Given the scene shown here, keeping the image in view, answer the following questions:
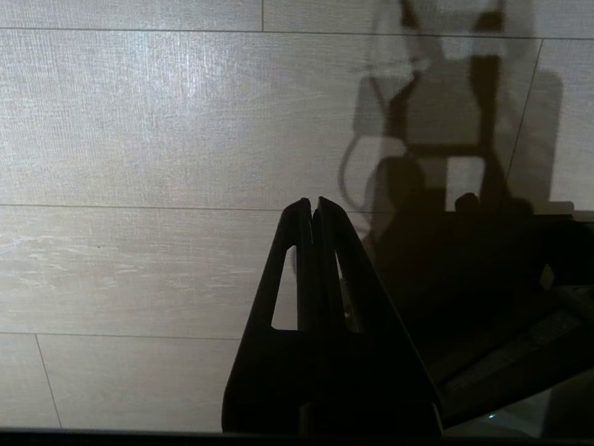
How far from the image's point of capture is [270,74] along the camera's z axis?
42.8 cm

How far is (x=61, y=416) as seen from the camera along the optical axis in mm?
622

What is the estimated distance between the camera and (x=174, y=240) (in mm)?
498

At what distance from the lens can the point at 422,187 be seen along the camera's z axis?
1.578 feet

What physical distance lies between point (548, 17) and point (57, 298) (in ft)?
2.173

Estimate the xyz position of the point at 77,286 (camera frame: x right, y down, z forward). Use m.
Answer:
(-0.293, 0.084, 0.522)

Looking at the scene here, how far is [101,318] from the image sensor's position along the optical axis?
1.784 feet

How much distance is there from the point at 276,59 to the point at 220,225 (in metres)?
0.200

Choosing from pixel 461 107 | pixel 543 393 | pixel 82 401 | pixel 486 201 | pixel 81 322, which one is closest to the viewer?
pixel 543 393

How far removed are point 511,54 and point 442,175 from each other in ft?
0.454

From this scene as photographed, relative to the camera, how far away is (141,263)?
0.510 m

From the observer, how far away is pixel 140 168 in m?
0.461

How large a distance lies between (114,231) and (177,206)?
8.9cm

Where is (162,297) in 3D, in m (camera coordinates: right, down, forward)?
(-0.180, 0.100, 0.531)

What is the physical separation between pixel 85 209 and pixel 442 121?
429 mm

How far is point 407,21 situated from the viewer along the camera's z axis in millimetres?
411

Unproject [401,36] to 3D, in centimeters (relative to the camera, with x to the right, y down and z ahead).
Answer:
(10.6, -19.0, 41.6)

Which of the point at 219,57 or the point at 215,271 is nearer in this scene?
the point at 219,57

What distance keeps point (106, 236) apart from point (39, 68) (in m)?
0.201

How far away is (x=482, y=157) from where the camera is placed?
18.44 inches

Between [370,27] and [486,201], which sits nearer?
[370,27]

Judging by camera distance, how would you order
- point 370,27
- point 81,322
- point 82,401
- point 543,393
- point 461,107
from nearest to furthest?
point 543,393 → point 370,27 → point 461,107 → point 81,322 → point 82,401
